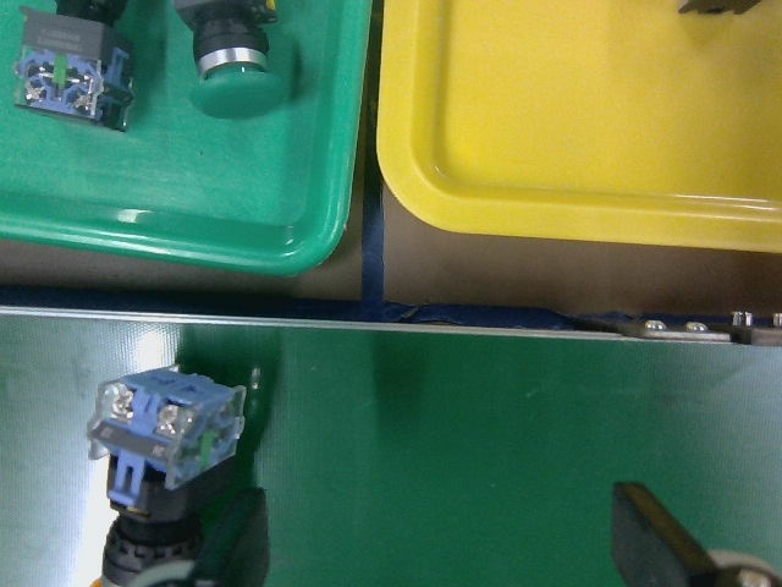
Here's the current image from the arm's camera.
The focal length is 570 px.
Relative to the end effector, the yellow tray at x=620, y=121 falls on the right.
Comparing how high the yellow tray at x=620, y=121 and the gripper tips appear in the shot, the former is higher.
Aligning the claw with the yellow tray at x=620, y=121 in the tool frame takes 8.9 centimetres right and 12.3 centimetres up.
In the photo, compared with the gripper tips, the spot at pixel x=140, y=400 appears higher.
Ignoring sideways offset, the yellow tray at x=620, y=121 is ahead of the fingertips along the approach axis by 10.8 centimetres.
